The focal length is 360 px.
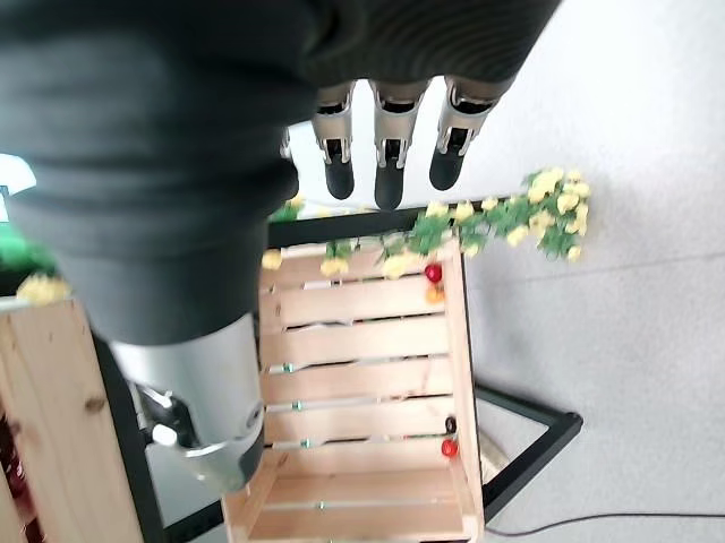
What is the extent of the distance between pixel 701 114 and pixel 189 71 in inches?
28.97

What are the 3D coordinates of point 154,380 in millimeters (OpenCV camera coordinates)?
(-36, 17, 68)

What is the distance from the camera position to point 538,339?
0.762 m

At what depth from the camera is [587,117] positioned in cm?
62.8

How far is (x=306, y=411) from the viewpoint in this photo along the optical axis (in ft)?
1.957

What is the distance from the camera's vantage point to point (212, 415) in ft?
0.239

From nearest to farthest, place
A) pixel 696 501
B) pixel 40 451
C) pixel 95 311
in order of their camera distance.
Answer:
pixel 95 311
pixel 40 451
pixel 696 501

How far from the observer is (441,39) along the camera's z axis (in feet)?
0.214

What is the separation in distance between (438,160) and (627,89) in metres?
0.645

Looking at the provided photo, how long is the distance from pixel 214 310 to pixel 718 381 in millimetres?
757

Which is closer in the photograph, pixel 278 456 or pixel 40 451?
pixel 40 451

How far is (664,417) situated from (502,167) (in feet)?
1.788

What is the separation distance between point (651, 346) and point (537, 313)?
0.647ft

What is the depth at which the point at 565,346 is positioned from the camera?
2.344 feet

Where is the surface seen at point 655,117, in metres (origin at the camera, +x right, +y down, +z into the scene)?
(0.479, -0.266, 0.550)

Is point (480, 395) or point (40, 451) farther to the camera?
point (480, 395)

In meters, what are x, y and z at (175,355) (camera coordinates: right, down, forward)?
(-0.031, 0.012, 0.066)

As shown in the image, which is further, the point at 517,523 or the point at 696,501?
the point at 517,523

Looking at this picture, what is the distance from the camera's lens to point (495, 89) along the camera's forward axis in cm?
10.0

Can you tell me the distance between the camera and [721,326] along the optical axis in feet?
1.705

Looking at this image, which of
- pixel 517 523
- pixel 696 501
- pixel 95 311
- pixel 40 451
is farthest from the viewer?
pixel 517 523

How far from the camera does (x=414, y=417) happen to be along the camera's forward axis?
1.941 ft

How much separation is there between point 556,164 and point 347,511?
2.317 feet
